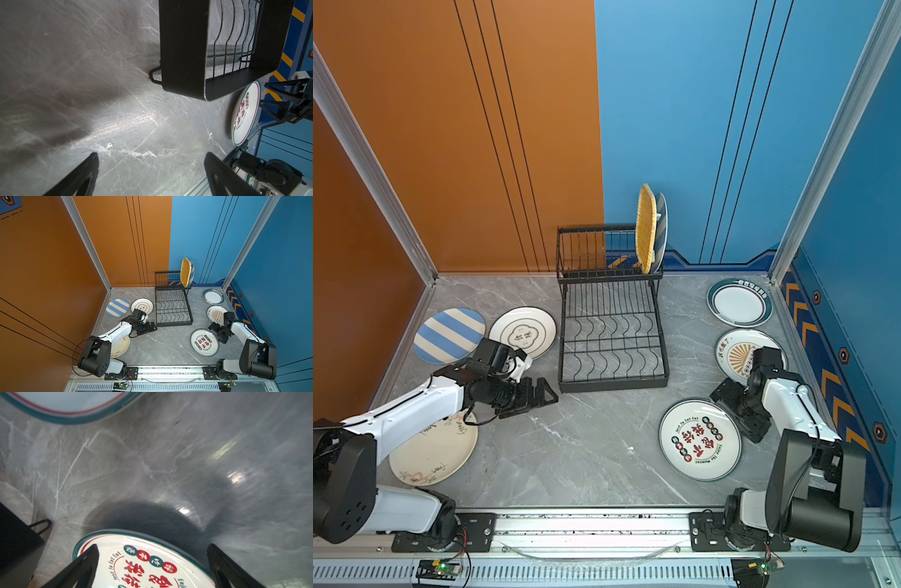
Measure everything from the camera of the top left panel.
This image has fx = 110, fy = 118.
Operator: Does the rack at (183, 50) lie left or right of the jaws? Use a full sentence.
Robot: From the hand's current position, the rack at (183, 50) is to the right.
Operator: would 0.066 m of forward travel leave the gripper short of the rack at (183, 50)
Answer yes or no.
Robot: no
